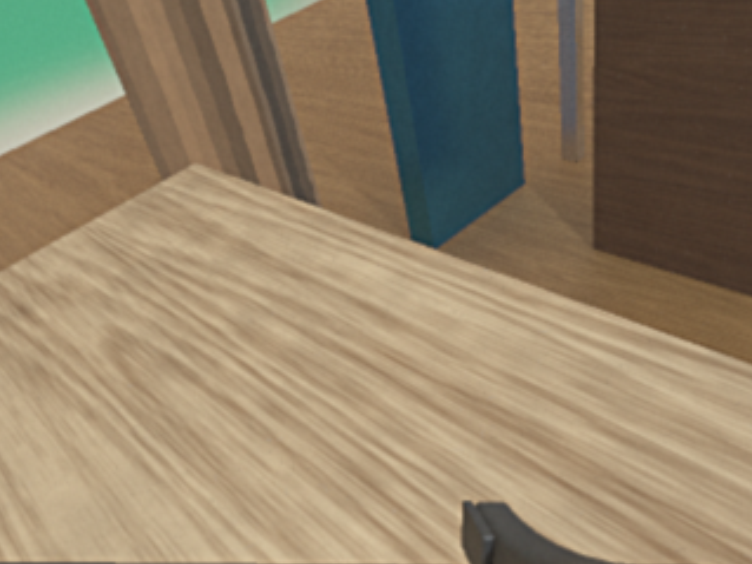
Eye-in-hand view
### Vertical offset of the spot at pixel <449, 539> w.r.t. gripper axis, tool frame.
3.6 inches down

### What's the remaining forward stroke to the spot at pixel <350, 355>?
13.4 inches

### Does the spot at pixel <350, 355> lie left or right of the jaws?
right

### How much left-right adjustment before the fingers are lined up with the spot at pixel <185, 331>?
3.4 inches left

### How far apart sideways are the gripper tips and the spot at pixel <449, 539>, and in what direction?
3.4 inches right

